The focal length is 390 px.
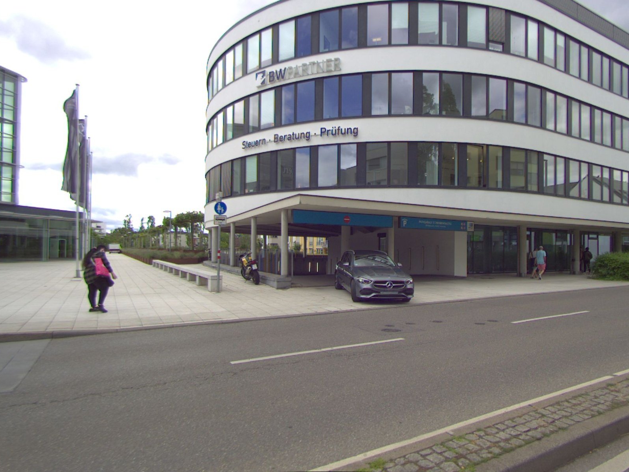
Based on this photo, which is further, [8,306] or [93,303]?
[93,303]

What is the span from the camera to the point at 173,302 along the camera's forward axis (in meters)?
9.59

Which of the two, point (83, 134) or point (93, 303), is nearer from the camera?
point (93, 303)

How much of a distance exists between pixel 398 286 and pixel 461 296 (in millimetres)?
2374

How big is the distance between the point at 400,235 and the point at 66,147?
18570 millimetres

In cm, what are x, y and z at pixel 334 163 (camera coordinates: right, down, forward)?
(127, -427, 2393)

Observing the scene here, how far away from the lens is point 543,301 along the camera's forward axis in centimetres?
1067

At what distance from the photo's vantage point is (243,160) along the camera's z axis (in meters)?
24.5

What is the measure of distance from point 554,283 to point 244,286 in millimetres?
13114

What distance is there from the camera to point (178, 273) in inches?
646

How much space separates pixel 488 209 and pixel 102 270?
600 inches

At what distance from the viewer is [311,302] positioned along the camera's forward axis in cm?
1030

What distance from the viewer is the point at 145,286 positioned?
40.3ft

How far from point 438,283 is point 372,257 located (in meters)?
3.39

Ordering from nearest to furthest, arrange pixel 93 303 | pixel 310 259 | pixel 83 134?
pixel 93 303 < pixel 83 134 < pixel 310 259

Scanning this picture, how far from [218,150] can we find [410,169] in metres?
13.4

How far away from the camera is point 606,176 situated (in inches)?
1016

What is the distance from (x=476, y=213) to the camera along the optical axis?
55.8 ft

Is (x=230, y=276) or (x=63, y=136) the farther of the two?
(x=63, y=136)

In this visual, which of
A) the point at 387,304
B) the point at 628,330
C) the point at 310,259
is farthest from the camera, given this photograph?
the point at 310,259

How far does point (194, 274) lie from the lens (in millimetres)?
14978

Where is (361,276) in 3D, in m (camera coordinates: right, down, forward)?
(1.37, 1.15, 11.28)

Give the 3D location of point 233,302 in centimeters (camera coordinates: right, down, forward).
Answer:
(-203, 160, 979)
